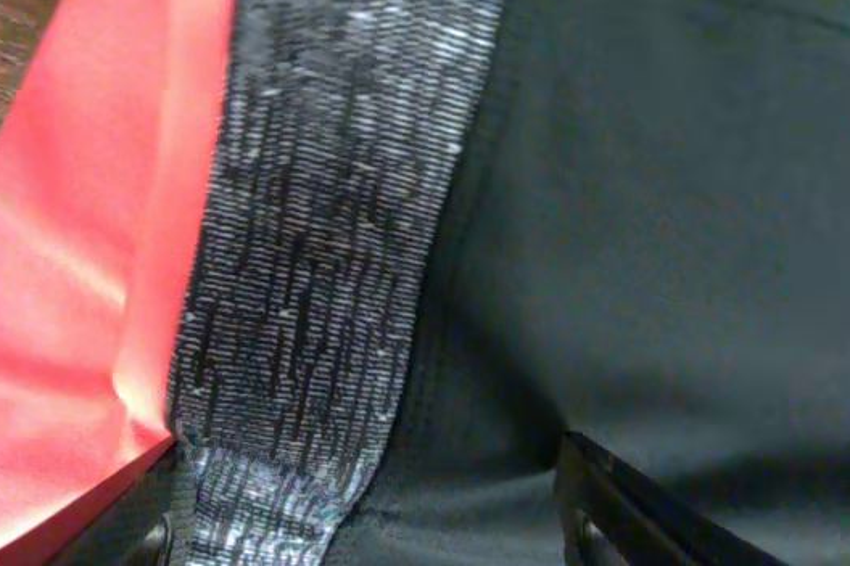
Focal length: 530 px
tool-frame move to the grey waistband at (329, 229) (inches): left 0.3 / up 1.5 / forward 0.7
